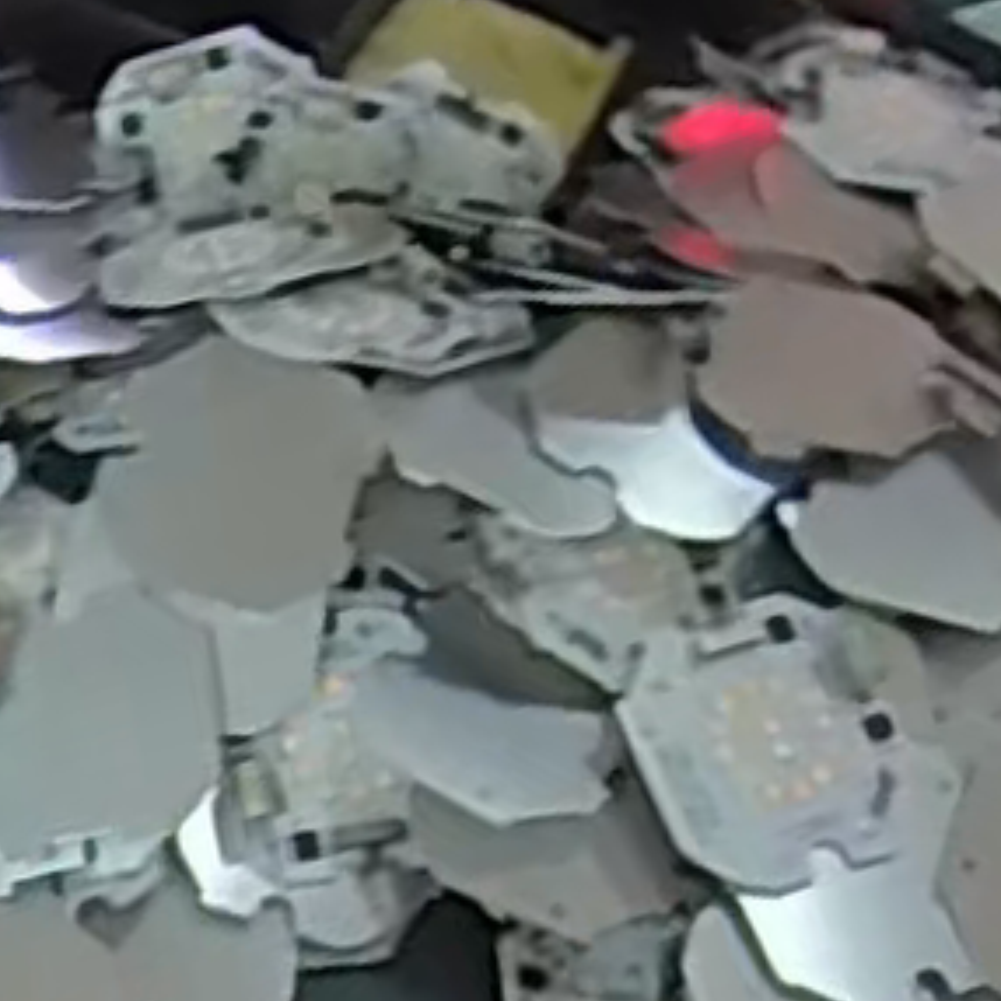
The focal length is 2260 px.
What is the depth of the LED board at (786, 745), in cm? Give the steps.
Edges: (641, 779), (925, 677)
True span ≈ 5.1 cm
Apparent span = √((925 - 641)² + (779 - 677)²) = 302 px
Distance = focal length · true span / apparent span = 2260 · 5.1 / 302 = 38.2 cm
